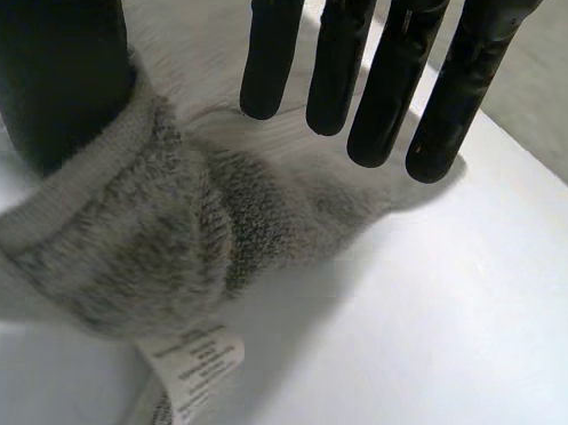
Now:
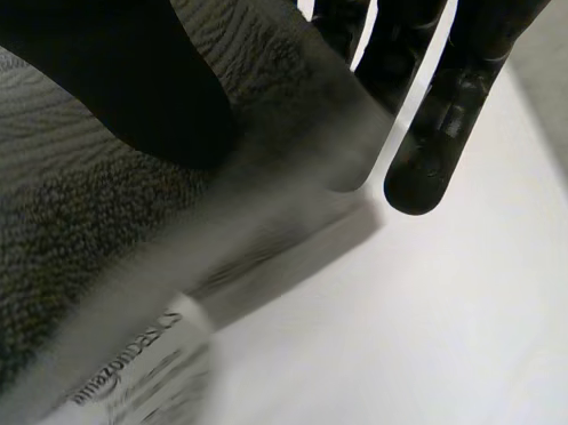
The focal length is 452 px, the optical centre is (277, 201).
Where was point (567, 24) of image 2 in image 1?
[509, 51]
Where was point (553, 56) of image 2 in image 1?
[509, 81]
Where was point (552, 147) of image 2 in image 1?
[544, 159]
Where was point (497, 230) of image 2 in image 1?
[543, 249]
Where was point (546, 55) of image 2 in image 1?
[503, 82]
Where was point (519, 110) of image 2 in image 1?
[501, 136]
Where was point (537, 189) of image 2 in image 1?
[553, 200]
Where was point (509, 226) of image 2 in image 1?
[550, 243]
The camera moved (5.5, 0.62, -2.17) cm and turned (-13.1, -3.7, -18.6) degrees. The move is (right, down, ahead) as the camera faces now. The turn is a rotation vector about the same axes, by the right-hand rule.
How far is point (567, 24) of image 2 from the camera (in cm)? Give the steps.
In image 1: (509, 51)
Lens distortion: small
Corrected for the turn = (509, 51) rotated by (13.1, 3.7, 18.6) degrees = (630, 20)
Disparity in x = 630 - 567 = 63 px
Pixels from centre = 630 - 277 = 353 px
Depth = (focal length * move right - pixels from centre * move ahead) / disparity = (452 * 5.5 - 353 * (-2.17)) / 63 = (2486 - (-766.01)) / 63 = 3252.01 / 63 = 51.6 cm
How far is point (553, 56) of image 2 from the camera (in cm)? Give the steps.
In image 1: (509, 81)
Lens distortion: small
Corrected for the turn = (509, 81) rotated by (13.1, 3.7, 18.6) degrees = (613, 54)
Disparity in x = 613 - 553 = 60 px
Pixels from centre = 613 - 277 = 336 px
Depth = (focal length * move right - pixels from centre * move ahead) / disparity = (452 * 5.5 - 336 * (-2.17)) / 60 = (2486 - (-729.12)) / 60 = 3215.12 / 60 = 53.6 cm
